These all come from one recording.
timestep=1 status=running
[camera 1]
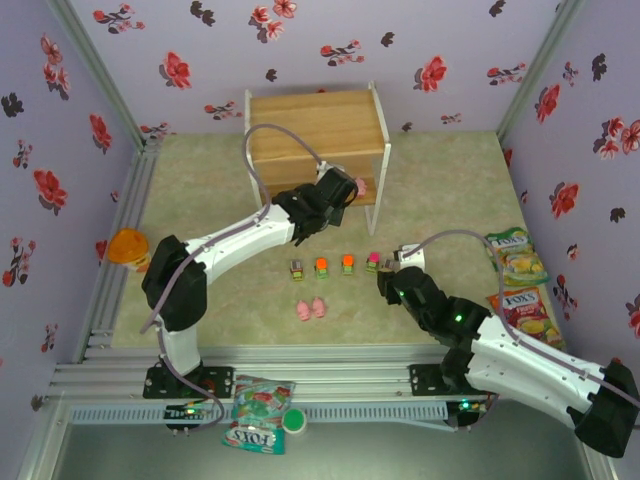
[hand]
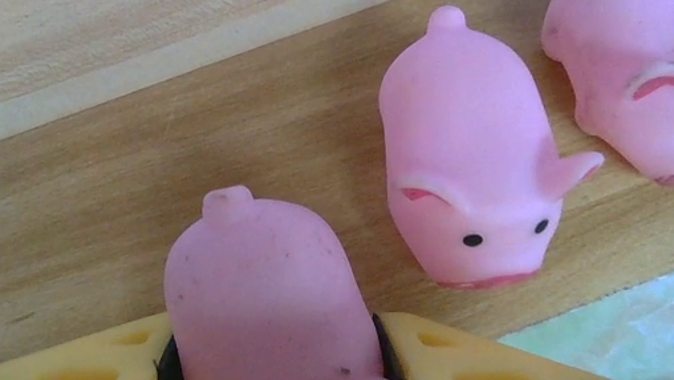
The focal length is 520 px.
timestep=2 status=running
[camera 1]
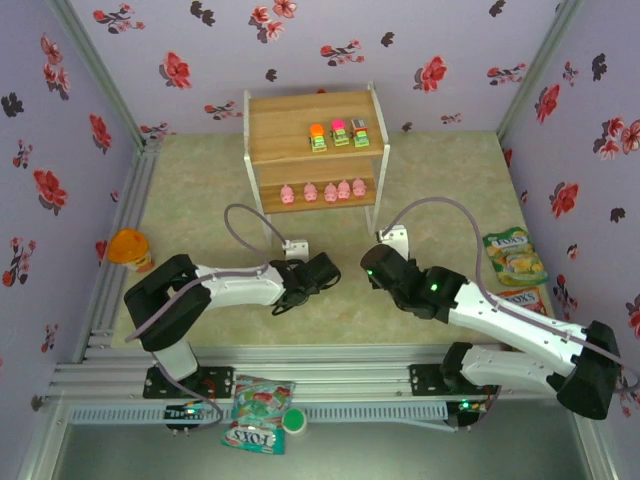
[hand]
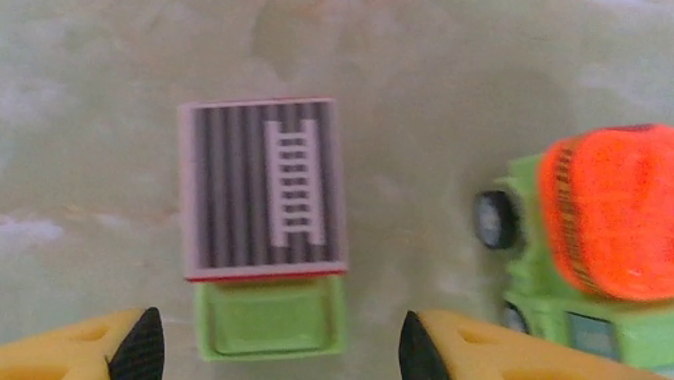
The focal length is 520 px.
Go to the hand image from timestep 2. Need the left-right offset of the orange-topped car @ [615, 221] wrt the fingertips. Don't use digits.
Five centimetres to the right
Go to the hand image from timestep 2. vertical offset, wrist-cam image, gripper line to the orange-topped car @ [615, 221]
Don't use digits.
Two centimetres up
